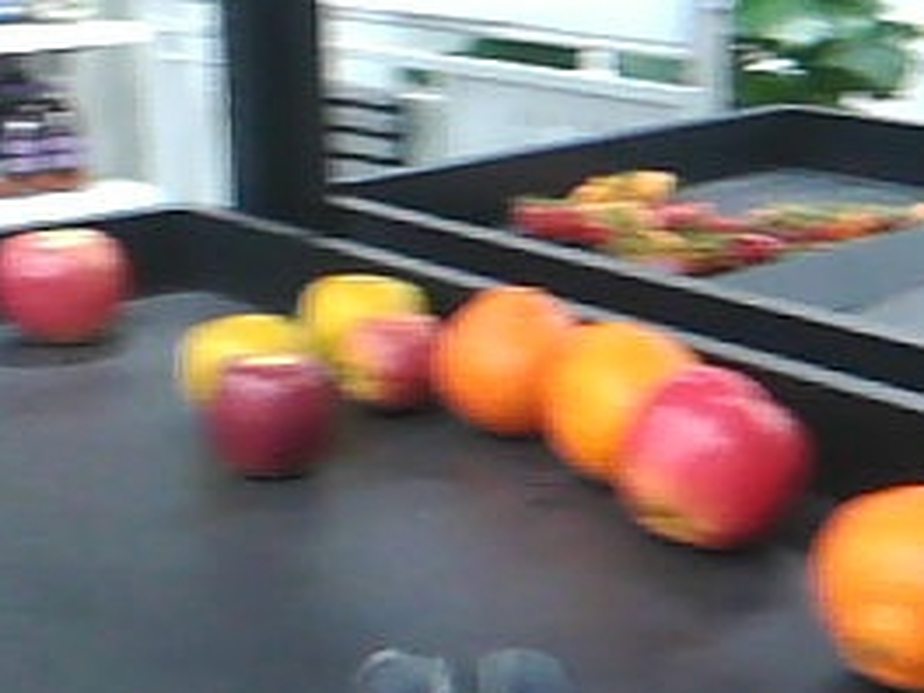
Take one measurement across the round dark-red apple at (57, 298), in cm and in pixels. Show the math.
Physical size ≈ 8.4 cm
Endpoints: (57, 229), (57, 341)
Apparent size = 341 - 229 = 112 px
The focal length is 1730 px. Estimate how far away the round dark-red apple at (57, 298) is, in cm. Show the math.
Depth = focal length · physical size / apparent size = 1730 · 8.4 / 112 = 129.8 cm
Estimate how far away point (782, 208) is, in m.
1.706
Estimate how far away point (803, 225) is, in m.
1.578
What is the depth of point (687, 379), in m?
0.930
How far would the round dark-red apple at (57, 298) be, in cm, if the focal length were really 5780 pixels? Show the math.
Depth = focal length · physical size / apparent size = 5780 · 8.4 / 112 = 433.5 cm
